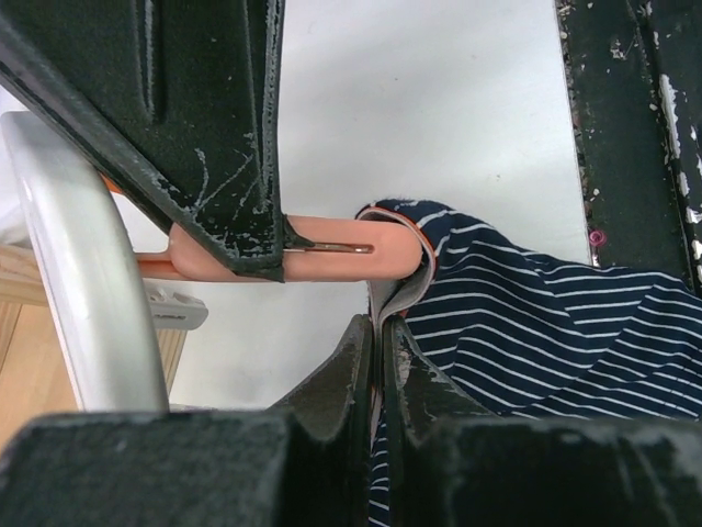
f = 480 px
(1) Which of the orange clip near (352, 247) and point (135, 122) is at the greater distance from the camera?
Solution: the orange clip near (352, 247)
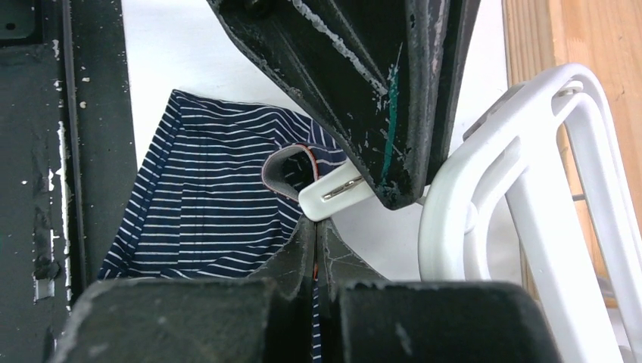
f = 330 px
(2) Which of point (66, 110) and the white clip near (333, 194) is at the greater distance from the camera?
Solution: point (66, 110)
